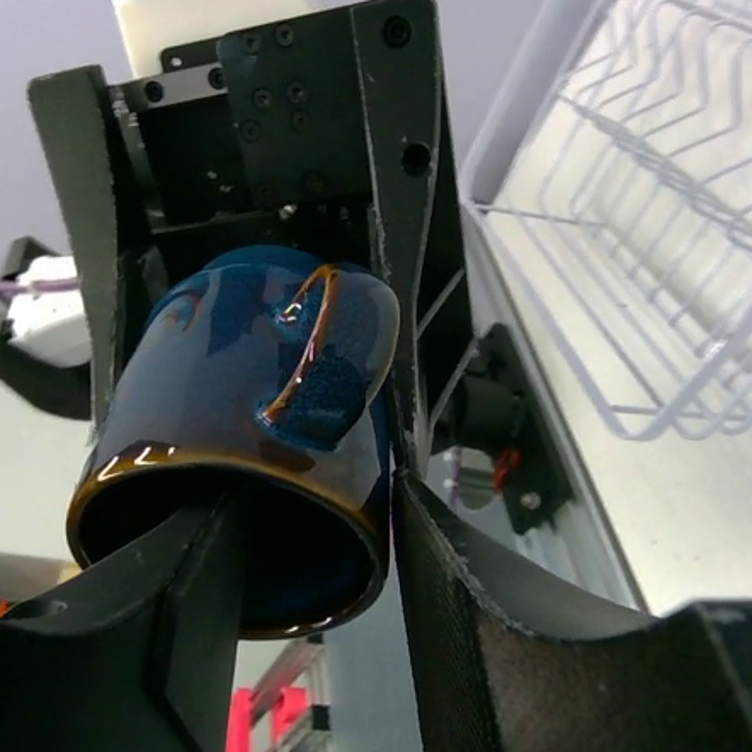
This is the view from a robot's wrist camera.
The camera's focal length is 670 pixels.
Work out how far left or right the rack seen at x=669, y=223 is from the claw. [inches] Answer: right by 9.5 in
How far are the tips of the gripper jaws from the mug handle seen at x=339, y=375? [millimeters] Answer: 38 mm
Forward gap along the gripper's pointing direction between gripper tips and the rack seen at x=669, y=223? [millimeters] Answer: 292 mm
